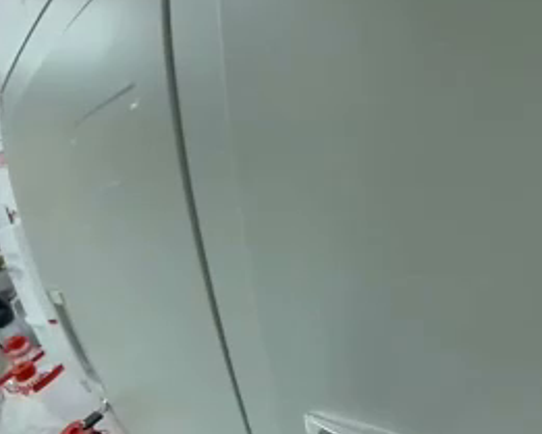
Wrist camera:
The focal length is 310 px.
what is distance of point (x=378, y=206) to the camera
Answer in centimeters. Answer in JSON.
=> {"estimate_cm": 8.5}
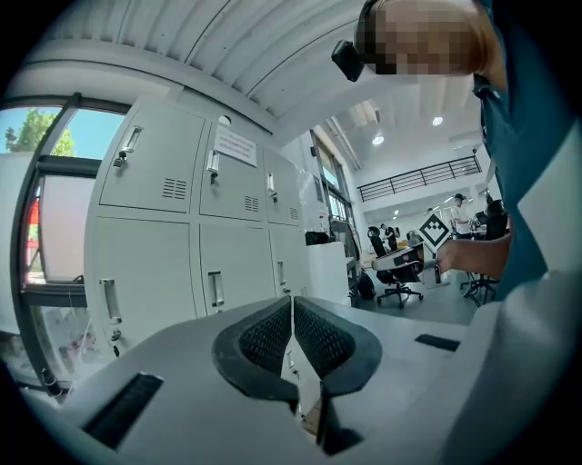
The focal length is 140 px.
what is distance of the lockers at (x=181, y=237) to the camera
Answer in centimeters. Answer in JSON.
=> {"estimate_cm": 34.2}
